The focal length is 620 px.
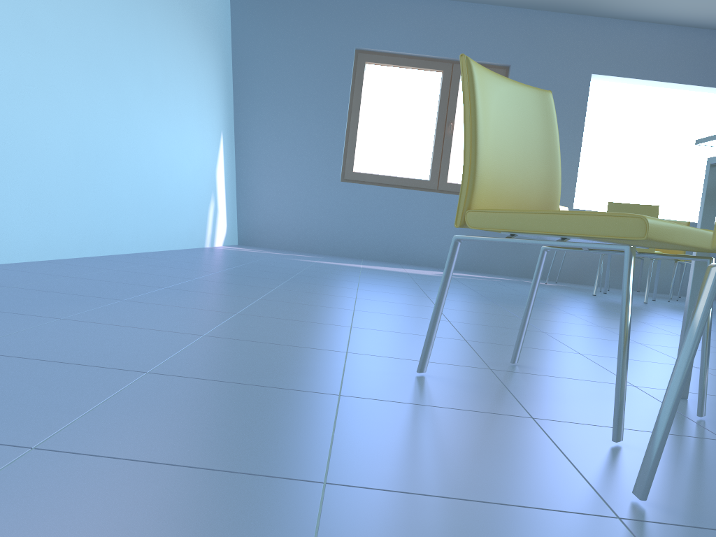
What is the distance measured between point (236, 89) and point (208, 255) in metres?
2.36

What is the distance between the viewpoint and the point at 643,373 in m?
1.69

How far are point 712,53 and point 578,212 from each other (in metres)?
5.85

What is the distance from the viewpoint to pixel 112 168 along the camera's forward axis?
327cm

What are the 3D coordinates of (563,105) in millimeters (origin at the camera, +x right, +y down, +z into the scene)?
(1932, -1530, 5837)

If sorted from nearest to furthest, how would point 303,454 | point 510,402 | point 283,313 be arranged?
point 303,454 < point 510,402 < point 283,313

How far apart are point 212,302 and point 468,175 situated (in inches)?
43.7

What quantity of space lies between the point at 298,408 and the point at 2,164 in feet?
6.43

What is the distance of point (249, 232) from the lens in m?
5.97

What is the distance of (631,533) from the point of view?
70cm

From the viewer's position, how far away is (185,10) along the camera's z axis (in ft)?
14.3

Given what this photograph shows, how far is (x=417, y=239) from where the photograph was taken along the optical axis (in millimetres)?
5944

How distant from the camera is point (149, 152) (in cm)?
371

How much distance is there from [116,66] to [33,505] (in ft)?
9.86

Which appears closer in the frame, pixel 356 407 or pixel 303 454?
pixel 303 454

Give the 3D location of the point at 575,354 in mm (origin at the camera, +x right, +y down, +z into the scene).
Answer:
(654, 260, 1867)

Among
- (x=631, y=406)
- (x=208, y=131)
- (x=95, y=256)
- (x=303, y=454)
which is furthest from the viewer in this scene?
(x=208, y=131)

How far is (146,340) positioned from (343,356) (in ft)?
1.47

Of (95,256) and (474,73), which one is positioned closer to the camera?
(474,73)

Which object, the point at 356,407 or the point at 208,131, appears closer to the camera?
the point at 356,407

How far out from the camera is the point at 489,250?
19.5 feet

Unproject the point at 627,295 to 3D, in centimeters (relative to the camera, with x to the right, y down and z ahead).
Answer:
(44, 4, 102)

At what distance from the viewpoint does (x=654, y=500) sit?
2.63 ft
